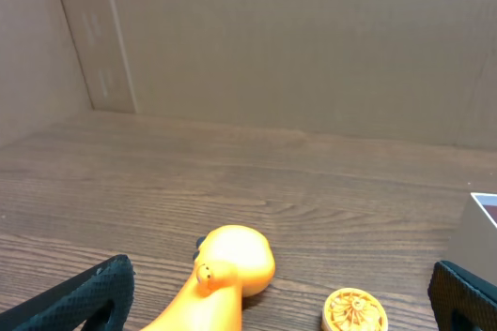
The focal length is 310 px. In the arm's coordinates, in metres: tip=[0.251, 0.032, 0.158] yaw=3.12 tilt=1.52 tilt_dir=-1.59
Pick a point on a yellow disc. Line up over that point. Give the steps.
Yellow disc: pixel (352, 310)
Spot straight below the gripper: below the picture
Error right in the picture ≈ 0.064 m
Error up in the picture ≈ 0.090 m
Picture right, in the arm's axes = (cos(yaw), sin(yaw)) = (cos(3.12), sin(3.12)) = (-1.000, 0.022)
Picture up, in the arm's axes = (-sin(yaw), cos(yaw)) = (-0.022, -1.000)
Move = error right × picture right + error up × picture up = 0.064 × (-1.000, 0.022) + 0.090 × (-0.022, -1.000) = (-0.066, -0.089) m
Goal = tip + move = (0.251, 0.032) + (-0.066, -0.089) = (0.185, -0.057) m
Distance to move = √((-0.066)² + (-0.089)²) = 0.111 m
Lined up to begin with (within 0.02 m)? 0.111 ≥ 0.02, so no
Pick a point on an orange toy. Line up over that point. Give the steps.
Orange toy: pixel (233, 269)
Spot straight below the gripper: below the picture
Error right in the picture ≈ -0.033 m
Error up in the picture ≈ 0.095 m
Picture right, in the arm's axes = (cos(yaw), sin(yaw)) = (cos(3.12), sin(3.12)) = (-1.000, 0.022)
Picture up, in the arm's axes = (-sin(yaw), cos(yaw)) = (-0.022, -1.000)
Move = error right × picture right + error up × picture up = -0.033 × (-1.000, 0.022) + 0.095 × (-0.022, -1.000) = (0.031, -0.096) m
Goal = tip + move = (0.251, 0.032) + (0.031, -0.096) = (0.282, -0.064) m
Distance to move = √(0.031² + (-0.096)²) = 0.101 m
Lined up to begin with (within 0.02 m)? 0.101 ≥ 0.02, so no
